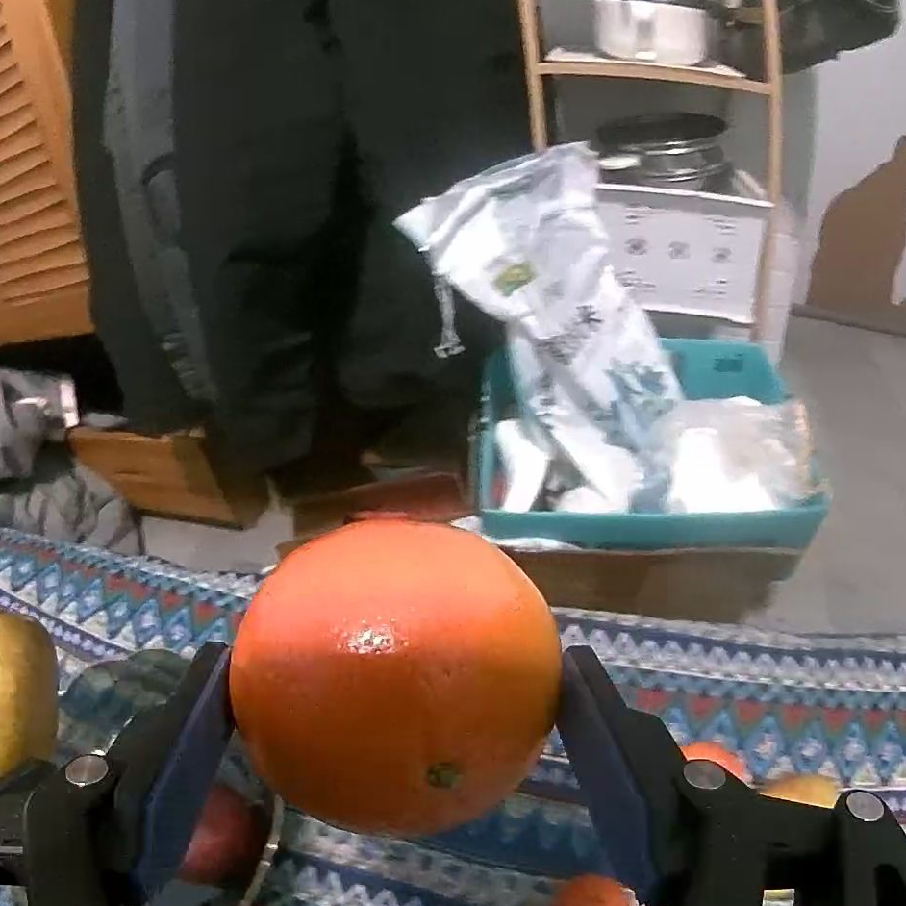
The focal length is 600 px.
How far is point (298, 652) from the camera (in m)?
0.10
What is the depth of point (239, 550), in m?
1.03
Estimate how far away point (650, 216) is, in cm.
58.0
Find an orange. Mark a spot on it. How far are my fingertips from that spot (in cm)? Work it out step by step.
Where the fingertips would meet: pixel (400, 671), depth ≈ 12.9 cm
Orange: pixel (396, 673), depth ≈ 9.1 cm
Ahead = object depth - fingertip depth = 9.1 - 12.9 = -3.8 cm
Right of the fingertips ≈ -0.1 cm
Down from the fingertips ≈ -1.0 cm
Total distance = sqrt(ahead^2 + right^2 + down^2) = sqrt((-3.8)^2 + (-0.1)^2 + (-1.0)^2) = 3.9 cm
